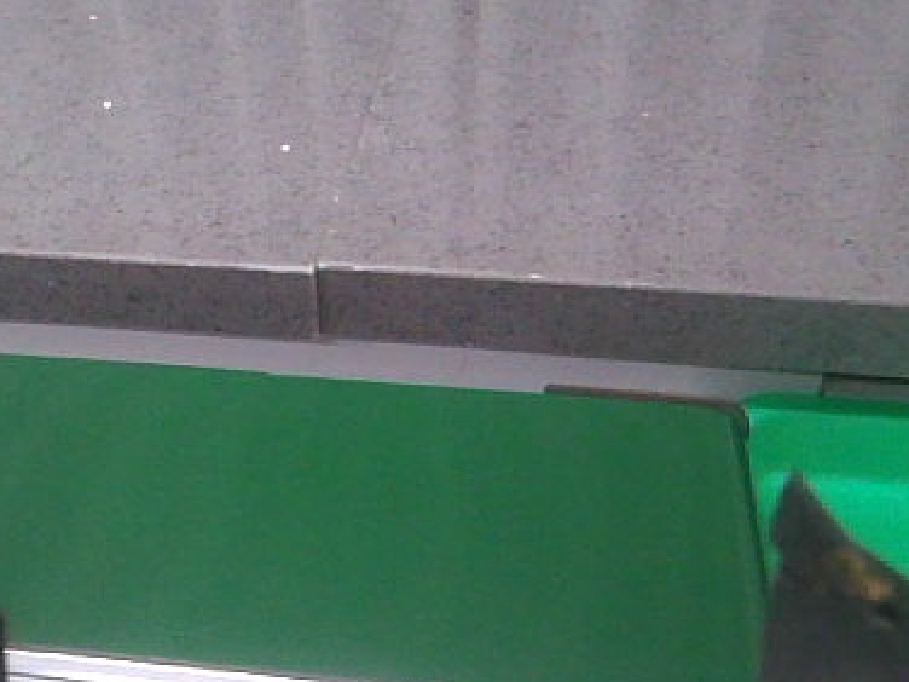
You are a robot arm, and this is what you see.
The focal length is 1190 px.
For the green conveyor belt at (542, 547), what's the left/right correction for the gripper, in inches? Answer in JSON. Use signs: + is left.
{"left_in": -2.5}
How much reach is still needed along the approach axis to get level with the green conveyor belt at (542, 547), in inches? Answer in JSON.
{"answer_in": 10.4}
